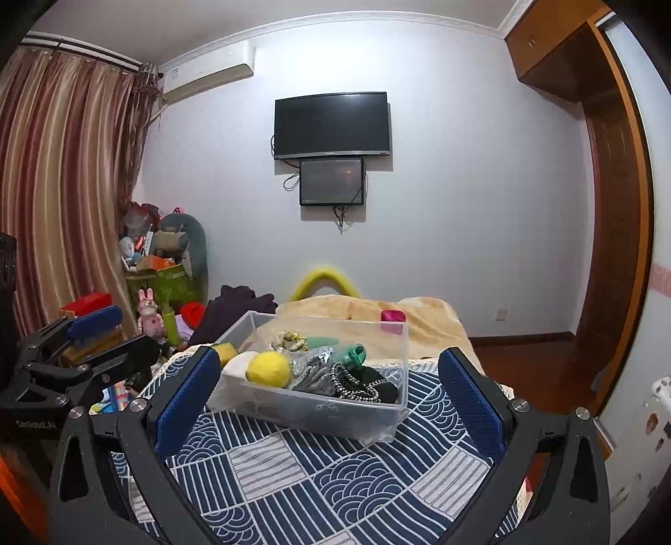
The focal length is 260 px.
Pick the farther one: the green rolled cloth at [352, 355] or point [267, 236]. Return JSON.

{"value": "point [267, 236]"}

how far away is point [244, 360] from the camera in this shot
Use m. Return JSON.

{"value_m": 0.29}

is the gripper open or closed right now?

The gripper is open.

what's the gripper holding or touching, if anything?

It doesn't look like it's holding anything.

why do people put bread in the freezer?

Freezing it slows down mold and staling so it lasts longer.

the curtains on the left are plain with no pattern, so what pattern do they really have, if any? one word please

striped

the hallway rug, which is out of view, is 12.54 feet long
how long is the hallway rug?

12.54 feet

